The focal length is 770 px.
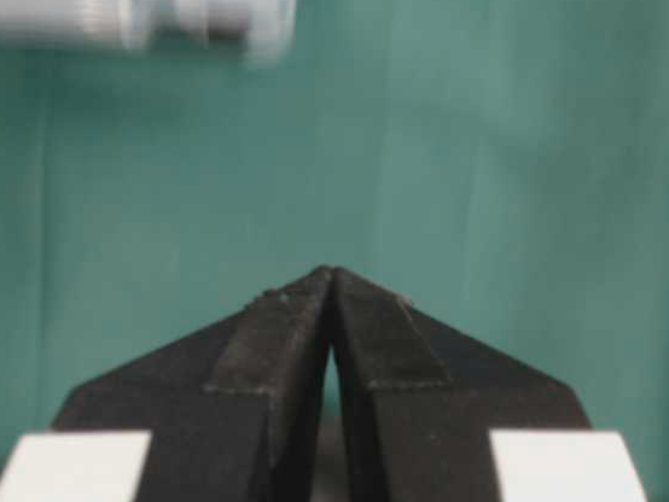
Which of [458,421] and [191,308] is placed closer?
[458,421]

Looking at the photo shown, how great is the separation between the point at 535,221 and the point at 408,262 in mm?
79

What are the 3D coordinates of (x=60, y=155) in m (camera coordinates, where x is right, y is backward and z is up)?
(-0.154, -0.431, 0.054)

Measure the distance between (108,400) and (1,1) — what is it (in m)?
0.237

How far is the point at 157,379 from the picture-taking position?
98 millimetres

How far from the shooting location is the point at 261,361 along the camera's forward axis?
4.12 inches

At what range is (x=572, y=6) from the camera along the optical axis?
448 mm

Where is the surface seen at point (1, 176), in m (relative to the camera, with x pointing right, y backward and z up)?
(-0.187, -0.430, 0.042)

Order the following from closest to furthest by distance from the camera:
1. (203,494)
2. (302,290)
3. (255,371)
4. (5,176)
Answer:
(203,494) → (255,371) → (302,290) → (5,176)

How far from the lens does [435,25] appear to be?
0.443m

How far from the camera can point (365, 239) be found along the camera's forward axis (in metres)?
0.451

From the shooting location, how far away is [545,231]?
460 mm

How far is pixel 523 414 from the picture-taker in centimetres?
8.8

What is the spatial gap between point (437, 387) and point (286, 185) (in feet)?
1.165

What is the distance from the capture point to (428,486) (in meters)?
0.080

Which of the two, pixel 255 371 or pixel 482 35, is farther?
pixel 482 35

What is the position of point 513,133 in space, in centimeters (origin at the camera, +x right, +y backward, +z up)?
(10.5, -45.3, 6.9)

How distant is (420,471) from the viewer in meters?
0.084

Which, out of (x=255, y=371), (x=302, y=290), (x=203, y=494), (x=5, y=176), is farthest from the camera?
(x=5, y=176)

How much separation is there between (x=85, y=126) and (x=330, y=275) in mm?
316

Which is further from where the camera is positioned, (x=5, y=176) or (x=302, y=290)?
(x=5, y=176)

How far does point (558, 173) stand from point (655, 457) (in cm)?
19.0

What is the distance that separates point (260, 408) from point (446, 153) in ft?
1.224
